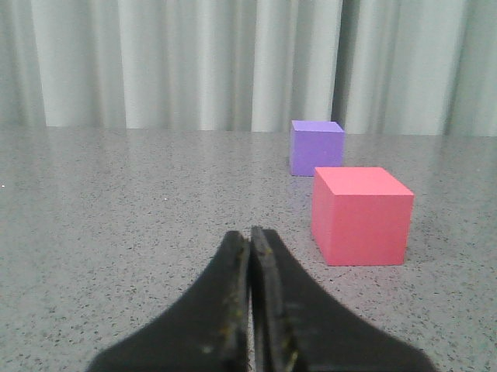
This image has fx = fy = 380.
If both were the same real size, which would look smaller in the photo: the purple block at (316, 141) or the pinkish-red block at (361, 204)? The purple block.
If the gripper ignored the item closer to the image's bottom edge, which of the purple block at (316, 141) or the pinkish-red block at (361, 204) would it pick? The purple block.
